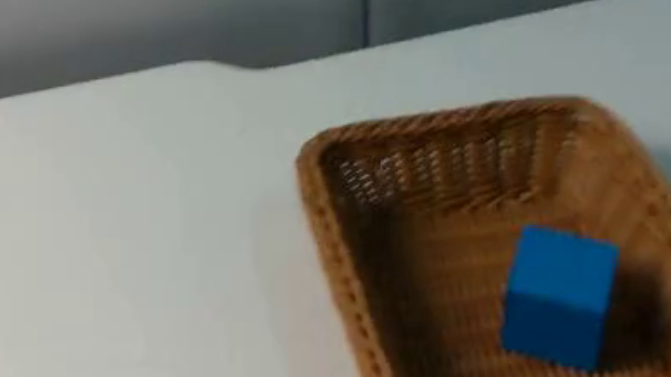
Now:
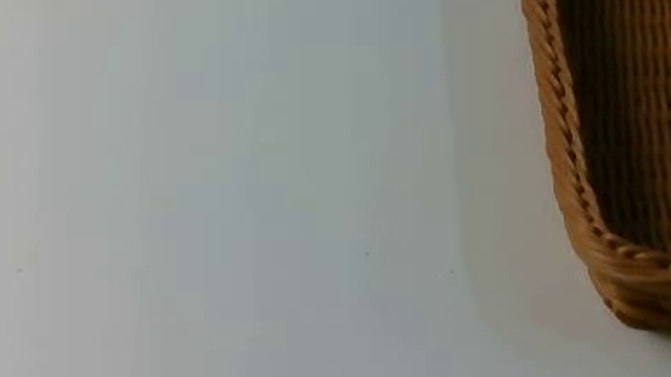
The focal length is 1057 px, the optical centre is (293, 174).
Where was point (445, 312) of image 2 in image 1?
out of view
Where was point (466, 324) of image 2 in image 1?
out of view
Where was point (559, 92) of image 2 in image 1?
out of view
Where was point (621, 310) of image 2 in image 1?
out of view
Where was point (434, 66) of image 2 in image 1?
[265, 359]
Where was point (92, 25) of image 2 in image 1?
out of view
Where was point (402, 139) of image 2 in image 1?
out of view
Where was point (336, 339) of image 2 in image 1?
out of view
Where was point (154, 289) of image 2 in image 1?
out of view
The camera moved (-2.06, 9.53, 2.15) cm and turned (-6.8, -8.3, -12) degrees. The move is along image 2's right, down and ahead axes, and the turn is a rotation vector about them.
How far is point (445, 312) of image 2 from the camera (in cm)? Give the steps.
Match in image 1: out of view, so can't triangulate
Depth by eye ≈ 47.0 cm
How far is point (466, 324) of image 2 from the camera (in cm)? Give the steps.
Match in image 1: out of view, so can't triangulate
Depth by eye ≈ 46.6 cm
